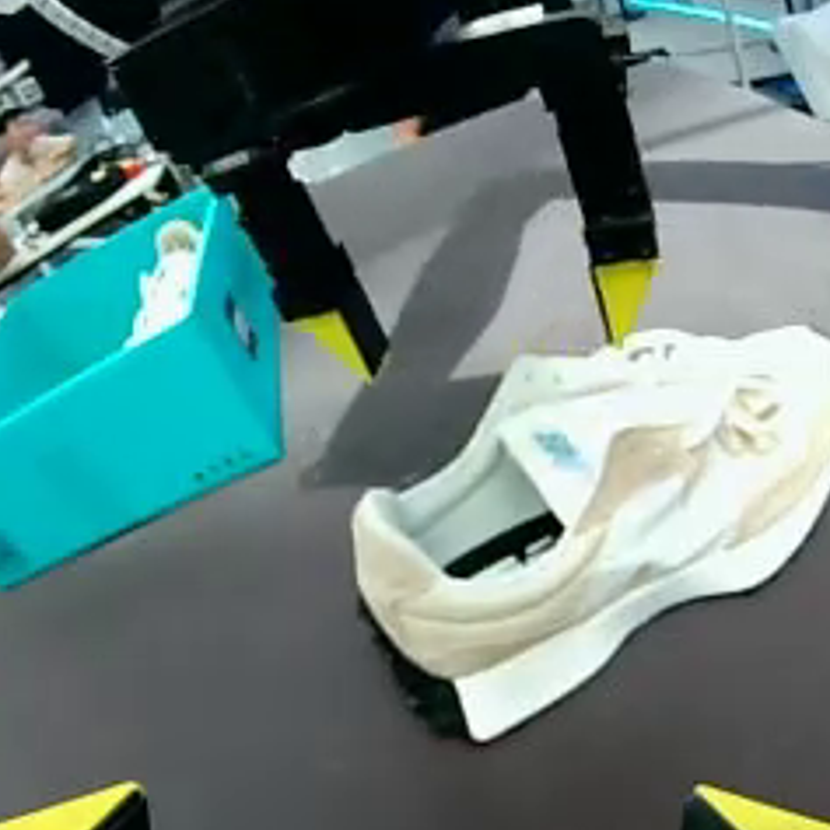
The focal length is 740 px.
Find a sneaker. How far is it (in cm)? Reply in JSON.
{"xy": [621, 502], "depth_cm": 29.7}
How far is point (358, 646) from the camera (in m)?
0.411
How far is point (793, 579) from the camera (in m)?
0.333
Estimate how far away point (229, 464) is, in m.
0.556
